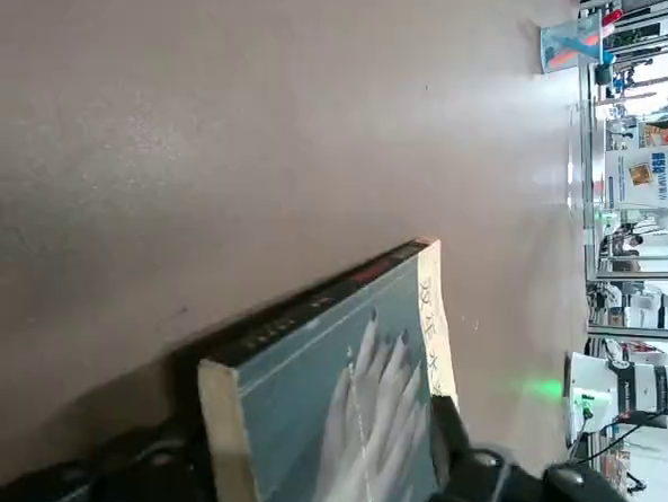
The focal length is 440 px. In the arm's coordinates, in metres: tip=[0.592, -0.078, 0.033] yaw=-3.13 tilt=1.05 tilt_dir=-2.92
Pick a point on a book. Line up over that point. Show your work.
Book: pixel (337, 363)
Spot straight below the gripper: (331, 408)
Gap right in the image ≈ 0.005 m
Gap up in the image ≈ 0.015 m
Image right, in the arm's axes = (cos(yaw), sin(yaw)) = (cos(-3.13), sin(-3.13)) = (-1.000, -0.012)
Image up, in the arm's axes = (-sin(yaw), cos(yaw)) = (0.012, -1.000)
Move = gap right * image right + gap up * image up = 0.005 * (-1.000, -0.012) + 0.015 * (0.012, -1.000) = (-0.005, -0.015) m
Target = tip + move = (0.592, -0.078) + (-0.005, -0.015) = (0.587, -0.093) m
Distance to move = sqrt((-0.005)^2 + (-0.015)^2) = 0.016 m
Lined up before moving (within 0.02 m)? 0.016 < 0.02, so yes
